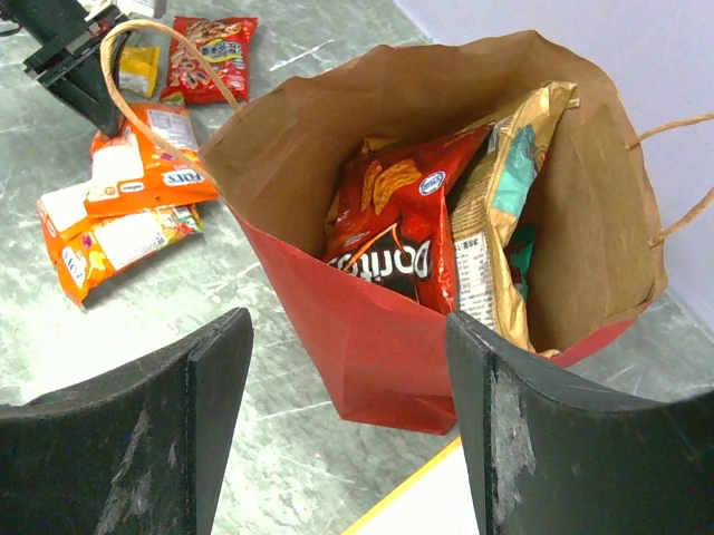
Prompt: how far r the fingers from the paper bag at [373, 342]
Response: 5.9 inches.

Prompt: Should the hand be moved left or right to match up with the red chip packet at [391, 239]?
Response: Right.

Prompt: Do I correct left or right to get aligned with the orange packet at [90, 250]?
Response: Left.

Prompt: how far forward must the claw go to be level with the red chip packet at [391, 239]
Response: 6.7 inches.

Prompt: Along the approach axis, how far is the orange packet at [90, 250] ahead of the jaws?
Response: 8.7 inches.

